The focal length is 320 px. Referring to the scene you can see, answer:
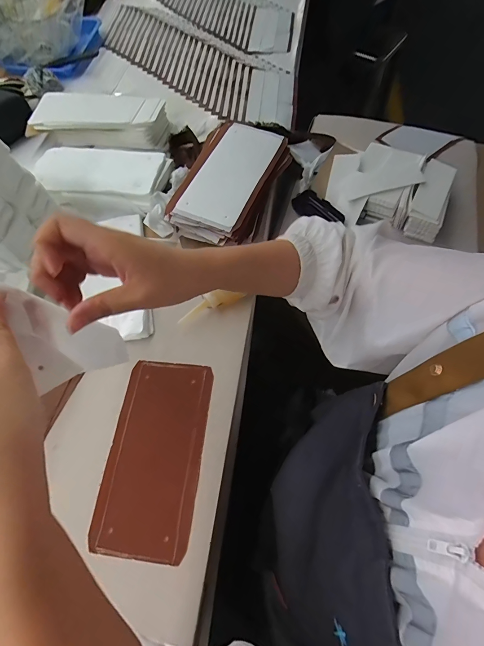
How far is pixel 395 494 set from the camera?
24.3cm

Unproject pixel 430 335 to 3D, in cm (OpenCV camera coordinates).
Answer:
(16.9, 1.1, 28.3)

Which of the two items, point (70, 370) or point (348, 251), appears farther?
point (348, 251)

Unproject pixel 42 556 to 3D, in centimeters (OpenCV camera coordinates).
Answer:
(-10.6, 12.4, 16.9)

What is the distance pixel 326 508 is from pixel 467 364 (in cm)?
17.2

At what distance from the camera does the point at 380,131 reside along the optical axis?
0.868 metres

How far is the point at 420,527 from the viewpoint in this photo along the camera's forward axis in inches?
8.55

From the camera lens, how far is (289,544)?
13.01 inches

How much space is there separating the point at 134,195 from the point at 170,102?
0.345 meters

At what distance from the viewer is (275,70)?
0.805m

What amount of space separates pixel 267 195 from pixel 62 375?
494mm

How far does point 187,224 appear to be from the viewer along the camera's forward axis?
1.806 ft

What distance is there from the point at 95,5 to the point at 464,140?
3.694ft

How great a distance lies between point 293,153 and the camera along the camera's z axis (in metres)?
0.687

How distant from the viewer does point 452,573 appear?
0.190m

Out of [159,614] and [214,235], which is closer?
[159,614]

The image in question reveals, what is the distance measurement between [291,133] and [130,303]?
0.632 meters

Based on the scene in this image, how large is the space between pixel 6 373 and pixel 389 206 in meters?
0.635

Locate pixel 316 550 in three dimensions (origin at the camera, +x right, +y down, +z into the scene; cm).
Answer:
(6.7, 20.6, 28.7)

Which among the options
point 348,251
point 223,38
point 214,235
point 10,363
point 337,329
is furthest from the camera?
point 223,38

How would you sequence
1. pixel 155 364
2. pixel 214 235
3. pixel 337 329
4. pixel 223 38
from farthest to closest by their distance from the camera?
pixel 223 38 > pixel 214 235 > pixel 155 364 > pixel 337 329

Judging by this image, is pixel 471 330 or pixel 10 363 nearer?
pixel 10 363

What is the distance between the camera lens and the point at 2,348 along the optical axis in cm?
19.2
